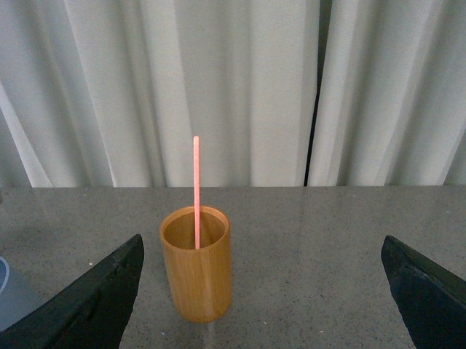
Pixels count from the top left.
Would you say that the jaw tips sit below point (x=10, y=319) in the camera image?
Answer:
No.
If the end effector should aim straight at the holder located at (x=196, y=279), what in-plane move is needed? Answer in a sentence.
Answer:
The move is 5.0 cm to the left and 18.9 cm down.
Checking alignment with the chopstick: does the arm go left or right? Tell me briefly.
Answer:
left
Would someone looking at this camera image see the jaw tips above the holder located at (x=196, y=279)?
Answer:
Yes.
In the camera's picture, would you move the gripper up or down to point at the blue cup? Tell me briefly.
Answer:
Down in the wrist-cam view.
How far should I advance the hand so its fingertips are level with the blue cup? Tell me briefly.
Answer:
Around 11.2 cm to go.
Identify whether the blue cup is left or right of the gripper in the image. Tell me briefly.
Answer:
left
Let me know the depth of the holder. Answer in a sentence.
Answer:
I'd say 32.1 cm.
